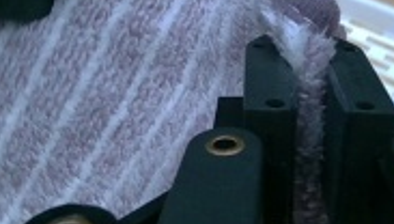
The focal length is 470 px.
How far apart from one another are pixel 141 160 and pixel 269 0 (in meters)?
0.05

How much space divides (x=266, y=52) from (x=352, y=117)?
0.03m

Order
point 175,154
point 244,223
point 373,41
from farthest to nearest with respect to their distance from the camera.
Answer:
point 373,41 → point 175,154 → point 244,223

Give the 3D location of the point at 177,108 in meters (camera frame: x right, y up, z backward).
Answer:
(-0.004, 0.001, -0.108)

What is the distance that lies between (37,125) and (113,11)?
0.03 metres

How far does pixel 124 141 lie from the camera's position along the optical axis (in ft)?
0.36

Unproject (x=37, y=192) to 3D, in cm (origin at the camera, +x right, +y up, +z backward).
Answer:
(-3.5, -1.8, -11.4)

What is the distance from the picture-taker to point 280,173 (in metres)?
0.08

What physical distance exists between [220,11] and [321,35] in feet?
0.09

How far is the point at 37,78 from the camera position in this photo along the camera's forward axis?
0.12 metres

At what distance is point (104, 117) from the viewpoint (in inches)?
4.42

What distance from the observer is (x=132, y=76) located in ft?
0.37

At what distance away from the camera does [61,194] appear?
111mm

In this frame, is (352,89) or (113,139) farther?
(113,139)

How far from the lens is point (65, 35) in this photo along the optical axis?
12.1 cm

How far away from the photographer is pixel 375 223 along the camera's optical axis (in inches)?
3.05

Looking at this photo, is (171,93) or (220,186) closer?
(220,186)
